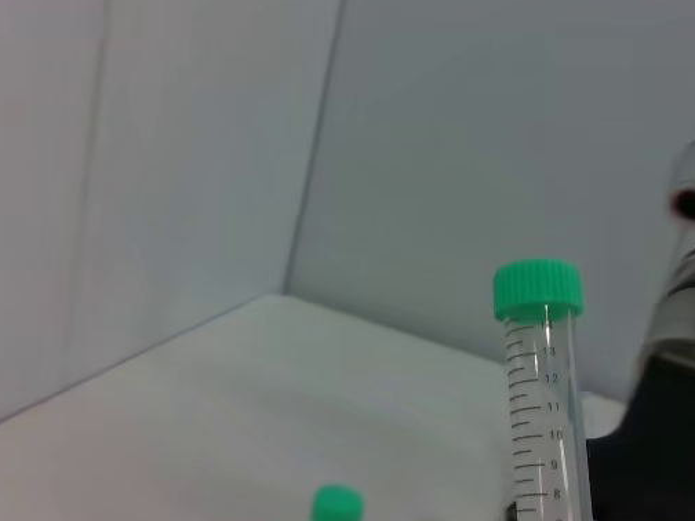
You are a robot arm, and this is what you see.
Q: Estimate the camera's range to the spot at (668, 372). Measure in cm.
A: 39.4 centimeters
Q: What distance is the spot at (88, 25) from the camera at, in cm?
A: 48.5 centimeters
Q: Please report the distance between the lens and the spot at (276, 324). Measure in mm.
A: 811 millimeters
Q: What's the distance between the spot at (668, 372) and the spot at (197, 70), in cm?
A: 38.6 centimeters
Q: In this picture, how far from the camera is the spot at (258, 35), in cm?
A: 67.8 centimeters
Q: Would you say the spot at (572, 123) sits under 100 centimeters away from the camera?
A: Yes
